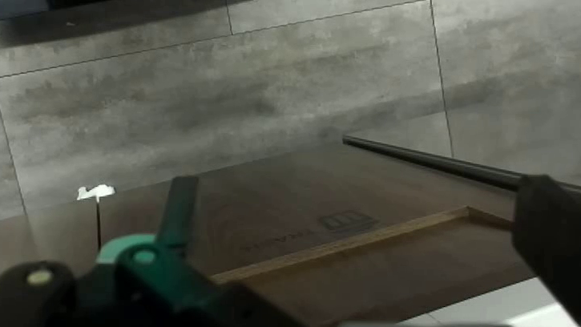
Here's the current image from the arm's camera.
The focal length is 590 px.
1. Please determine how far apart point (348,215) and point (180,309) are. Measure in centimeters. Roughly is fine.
Around 54 cm
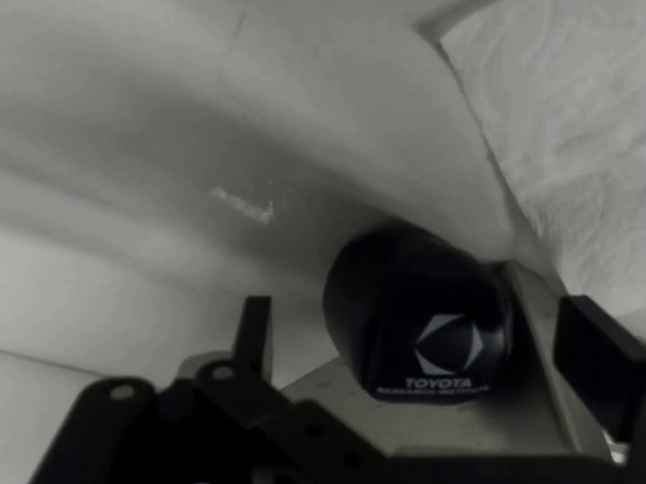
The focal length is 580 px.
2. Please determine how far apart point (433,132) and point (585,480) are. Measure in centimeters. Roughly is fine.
Around 9 cm
